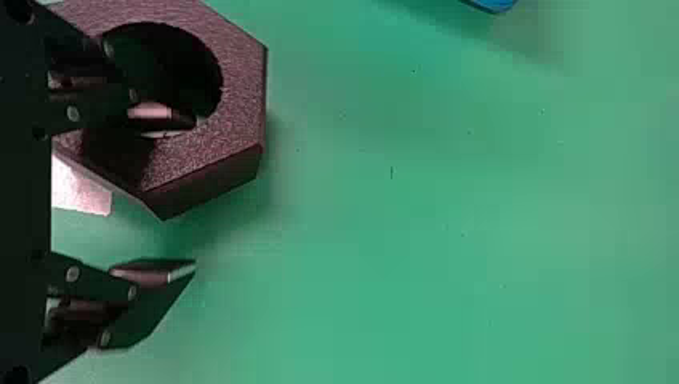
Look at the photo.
Of point (369, 164) and point (586, 109), the one nearer the lens is point (369, 164).
Straight-line distance, point (433, 34) to point (578, 242): 0.186 m.
The distance from point (340, 76) to point (586, 109) is 0.216 m.
The camera is separated from point (340, 76) by 0.221 m.
The Euclidean distance from point (369, 164) to point (68, 176) measures 0.156 m.
